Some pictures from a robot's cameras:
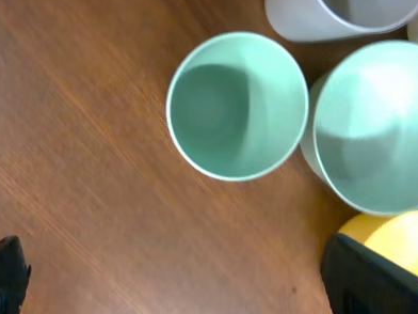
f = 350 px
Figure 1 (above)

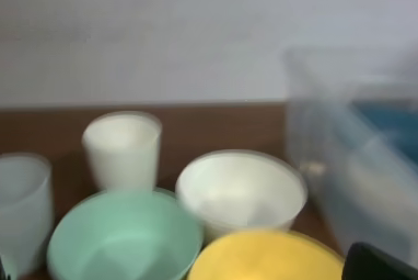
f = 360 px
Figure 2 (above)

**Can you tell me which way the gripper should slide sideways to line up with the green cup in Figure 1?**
right

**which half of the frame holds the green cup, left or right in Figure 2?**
left

